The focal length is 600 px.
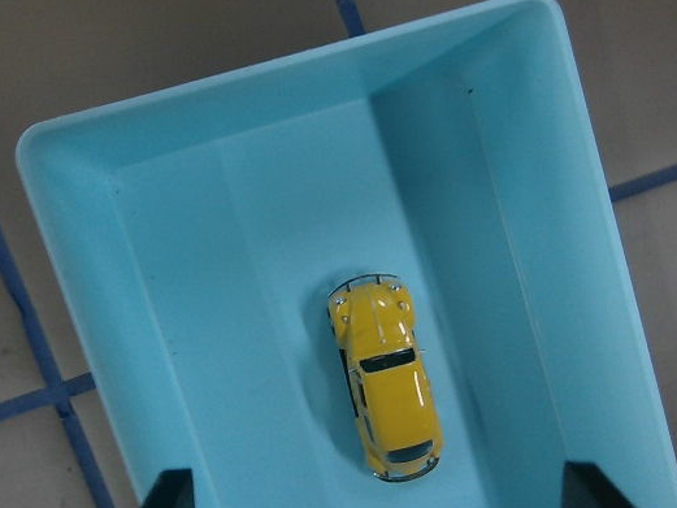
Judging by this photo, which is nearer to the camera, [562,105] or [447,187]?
[562,105]

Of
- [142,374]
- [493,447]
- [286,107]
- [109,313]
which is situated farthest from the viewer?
[493,447]

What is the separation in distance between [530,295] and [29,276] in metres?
0.29

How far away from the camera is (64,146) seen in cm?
26.4

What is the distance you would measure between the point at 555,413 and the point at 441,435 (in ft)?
0.29

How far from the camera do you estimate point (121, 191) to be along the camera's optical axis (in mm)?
339

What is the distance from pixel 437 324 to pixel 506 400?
0.07 m

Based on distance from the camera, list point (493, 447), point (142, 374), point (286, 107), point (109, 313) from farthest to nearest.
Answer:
point (493, 447) > point (286, 107) > point (142, 374) > point (109, 313)

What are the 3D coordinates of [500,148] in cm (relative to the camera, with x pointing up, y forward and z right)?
(6.1, 34.8, 9.4)

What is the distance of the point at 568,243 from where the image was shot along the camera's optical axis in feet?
1.03

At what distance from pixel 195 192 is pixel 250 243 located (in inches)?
1.67

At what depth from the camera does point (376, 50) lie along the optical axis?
0.28 m

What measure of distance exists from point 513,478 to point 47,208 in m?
0.31

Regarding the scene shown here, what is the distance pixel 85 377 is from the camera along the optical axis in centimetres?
34.8

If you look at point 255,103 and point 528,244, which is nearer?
point 255,103

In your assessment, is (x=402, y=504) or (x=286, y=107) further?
(x=402, y=504)

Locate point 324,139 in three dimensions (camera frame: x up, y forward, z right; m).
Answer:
(0.067, 0.351, -0.008)

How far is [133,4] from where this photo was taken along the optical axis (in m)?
0.34

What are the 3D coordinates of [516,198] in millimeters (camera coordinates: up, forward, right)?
(32, 348, 103)

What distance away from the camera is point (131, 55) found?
33.8cm

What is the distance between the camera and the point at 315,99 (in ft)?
1.07

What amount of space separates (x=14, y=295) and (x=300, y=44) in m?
0.22

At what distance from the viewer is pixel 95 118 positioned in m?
0.25
